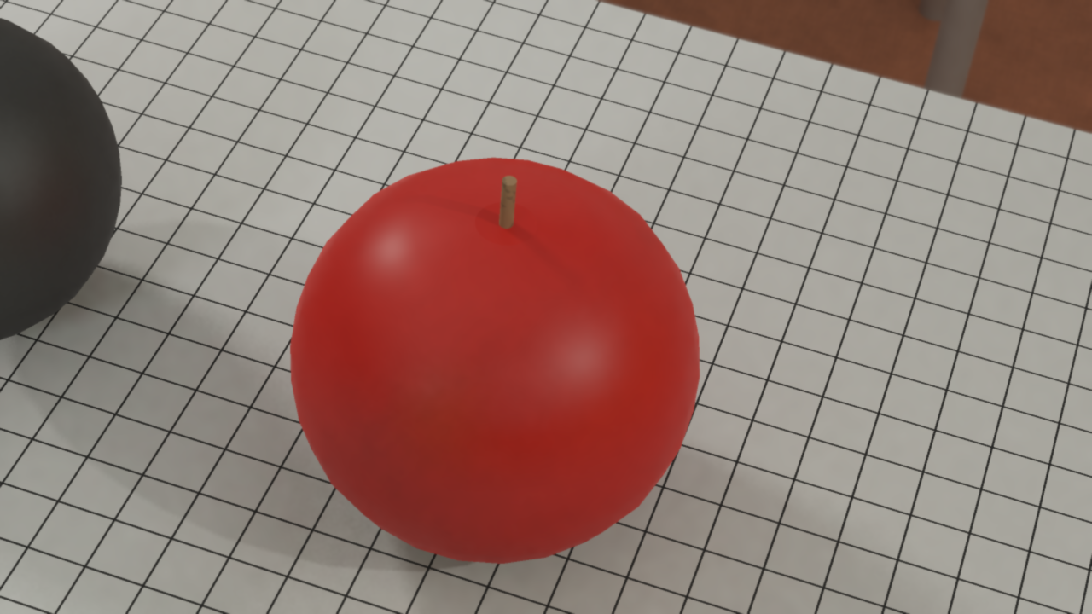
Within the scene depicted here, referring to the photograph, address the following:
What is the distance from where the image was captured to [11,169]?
395 mm

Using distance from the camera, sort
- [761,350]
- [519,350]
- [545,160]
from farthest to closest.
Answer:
[545,160] → [761,350] → [519,350]

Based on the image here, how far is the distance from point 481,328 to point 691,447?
0.279 ft

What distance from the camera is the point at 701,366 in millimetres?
447

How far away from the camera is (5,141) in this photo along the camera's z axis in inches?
15.54

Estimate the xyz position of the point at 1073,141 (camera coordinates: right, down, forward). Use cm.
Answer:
(12.5, -3.9, 50.6)

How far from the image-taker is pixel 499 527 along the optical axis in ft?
1.224

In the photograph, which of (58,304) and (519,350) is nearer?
(519,350)

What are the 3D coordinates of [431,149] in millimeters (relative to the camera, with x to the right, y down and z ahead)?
(-26, -36, 488)

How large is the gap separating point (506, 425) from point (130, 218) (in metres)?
0.140

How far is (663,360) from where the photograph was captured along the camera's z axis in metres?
0.375

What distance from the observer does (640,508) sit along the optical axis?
420mm

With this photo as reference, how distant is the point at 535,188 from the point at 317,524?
8.2 centimetres

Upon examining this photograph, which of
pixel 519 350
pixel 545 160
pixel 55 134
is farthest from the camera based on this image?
pixel 545 160

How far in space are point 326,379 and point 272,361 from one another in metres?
0.069

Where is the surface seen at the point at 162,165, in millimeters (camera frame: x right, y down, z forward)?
(-86, -32, 478)

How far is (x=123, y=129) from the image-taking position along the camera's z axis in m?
0.486

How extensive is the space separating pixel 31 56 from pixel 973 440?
20.3 centimetres

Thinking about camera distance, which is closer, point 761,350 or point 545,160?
point 761,350

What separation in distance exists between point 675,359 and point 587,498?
0.029m

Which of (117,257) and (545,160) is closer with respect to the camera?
(117,257)

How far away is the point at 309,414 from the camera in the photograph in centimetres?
38.2

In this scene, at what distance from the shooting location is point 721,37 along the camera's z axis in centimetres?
52.4
